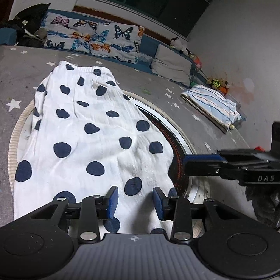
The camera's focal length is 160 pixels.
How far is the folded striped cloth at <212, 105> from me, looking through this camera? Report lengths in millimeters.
Around 528 millimeters.

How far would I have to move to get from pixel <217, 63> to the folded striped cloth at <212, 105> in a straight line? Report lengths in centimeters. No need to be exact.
About 227 centimeters.

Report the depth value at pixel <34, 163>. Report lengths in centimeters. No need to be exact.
Close to 14 centimeters.

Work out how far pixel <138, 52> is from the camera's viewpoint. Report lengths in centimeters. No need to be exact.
Depth: 181 centimeters.

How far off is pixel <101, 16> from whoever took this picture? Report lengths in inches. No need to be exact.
Approximately 66 inches.

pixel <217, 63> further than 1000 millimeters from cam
Yes.

